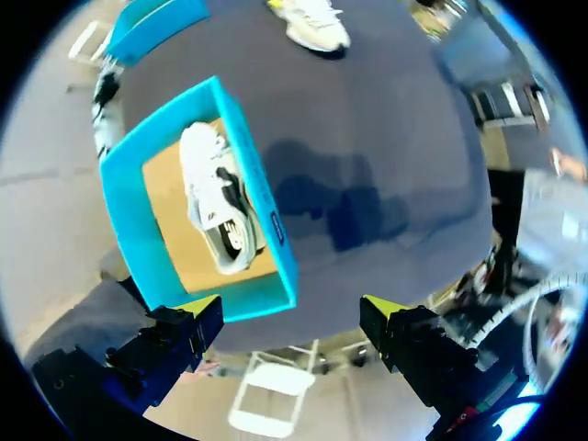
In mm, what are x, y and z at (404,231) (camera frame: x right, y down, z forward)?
(258, 14, 395)

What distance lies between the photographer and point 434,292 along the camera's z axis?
435mm

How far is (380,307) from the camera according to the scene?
87mm

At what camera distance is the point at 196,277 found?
0.418 m

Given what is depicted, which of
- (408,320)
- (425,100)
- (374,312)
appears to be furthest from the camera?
(425,100)

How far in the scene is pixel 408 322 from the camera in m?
0.064

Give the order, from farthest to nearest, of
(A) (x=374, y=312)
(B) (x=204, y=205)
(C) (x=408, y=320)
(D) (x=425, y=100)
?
(D) (x=425, y=100), (B) (x=204, y=205), (A) (x=374, y=312), (C) (x=408, y=320)

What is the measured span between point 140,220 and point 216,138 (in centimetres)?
25.8

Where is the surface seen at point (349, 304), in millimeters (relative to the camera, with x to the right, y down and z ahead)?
(140, 196, 436)

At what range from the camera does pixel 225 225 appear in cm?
35.0

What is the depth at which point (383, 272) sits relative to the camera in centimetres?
41.7

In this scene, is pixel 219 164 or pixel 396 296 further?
pixel 396 296

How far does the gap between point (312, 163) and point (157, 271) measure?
0.412 metres

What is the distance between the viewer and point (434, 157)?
356 millimetres

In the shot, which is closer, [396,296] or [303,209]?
[303,209]

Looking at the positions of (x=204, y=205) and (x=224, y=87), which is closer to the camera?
(x=204, y=205)

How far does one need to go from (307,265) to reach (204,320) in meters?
0.340

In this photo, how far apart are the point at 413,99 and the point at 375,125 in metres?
0.149

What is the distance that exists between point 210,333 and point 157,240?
402mm

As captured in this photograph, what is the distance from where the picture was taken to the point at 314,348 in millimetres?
1249

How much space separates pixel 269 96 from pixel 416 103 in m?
0.349

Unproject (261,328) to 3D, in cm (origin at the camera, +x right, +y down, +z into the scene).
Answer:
(-8.2, 27.2, 45.6)

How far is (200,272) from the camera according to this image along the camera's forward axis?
0.416m
